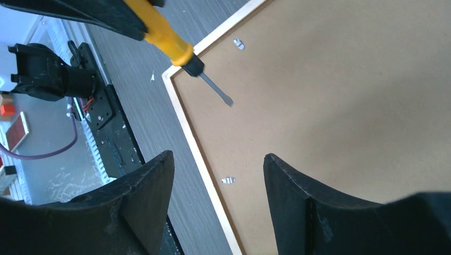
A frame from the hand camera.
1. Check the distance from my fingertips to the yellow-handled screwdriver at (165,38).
roughly 8.0 cm
